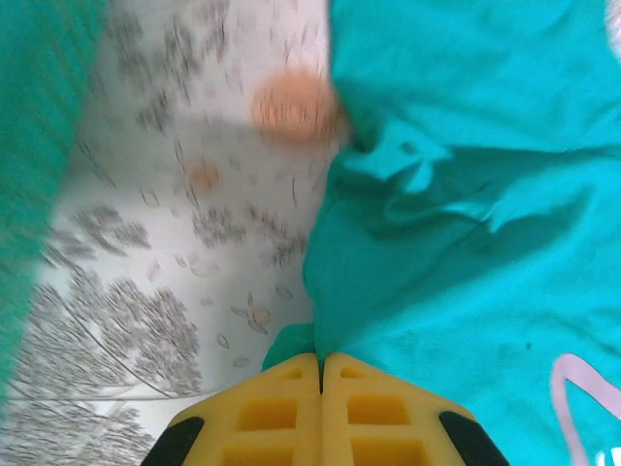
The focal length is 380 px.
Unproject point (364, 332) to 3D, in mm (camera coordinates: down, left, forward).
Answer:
(42, -22, 162)

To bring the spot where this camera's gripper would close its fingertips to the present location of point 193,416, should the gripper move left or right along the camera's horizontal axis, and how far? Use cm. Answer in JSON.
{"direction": "left", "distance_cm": 2.2}

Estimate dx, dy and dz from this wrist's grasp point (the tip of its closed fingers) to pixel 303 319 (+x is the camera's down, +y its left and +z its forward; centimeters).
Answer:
(0.5, 0.7, 7.8)

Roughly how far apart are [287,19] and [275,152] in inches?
2.51

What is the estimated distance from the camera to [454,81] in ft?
0.63

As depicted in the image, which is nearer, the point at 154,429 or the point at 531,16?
the point at 154,429

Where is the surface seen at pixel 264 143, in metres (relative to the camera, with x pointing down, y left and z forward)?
(-0.041, 0.022, 0.171)

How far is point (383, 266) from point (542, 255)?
84 mm

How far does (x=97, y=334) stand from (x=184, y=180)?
7.4 centimetres

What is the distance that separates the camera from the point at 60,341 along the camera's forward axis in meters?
0.15

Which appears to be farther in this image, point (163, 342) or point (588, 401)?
point (588, 401)

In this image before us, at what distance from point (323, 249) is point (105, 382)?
107mm

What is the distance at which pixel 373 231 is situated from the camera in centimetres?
17.4

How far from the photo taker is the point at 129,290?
158mm

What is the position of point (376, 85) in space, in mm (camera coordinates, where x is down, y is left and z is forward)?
(-71, -31, 182)

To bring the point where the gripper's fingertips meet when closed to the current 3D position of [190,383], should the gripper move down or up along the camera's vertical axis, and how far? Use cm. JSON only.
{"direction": "down", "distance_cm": 3.0}

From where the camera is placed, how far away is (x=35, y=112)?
0.15 meters

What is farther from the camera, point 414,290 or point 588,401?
point 588,401

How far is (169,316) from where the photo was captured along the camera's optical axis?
0.16 meters

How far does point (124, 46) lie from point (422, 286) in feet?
0.55

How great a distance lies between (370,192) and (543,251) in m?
0.09

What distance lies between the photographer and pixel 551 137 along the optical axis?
200 millimetres

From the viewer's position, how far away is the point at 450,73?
19.1 cm

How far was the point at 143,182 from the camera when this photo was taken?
0.528 feet

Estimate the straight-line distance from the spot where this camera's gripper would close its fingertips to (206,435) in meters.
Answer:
0.04
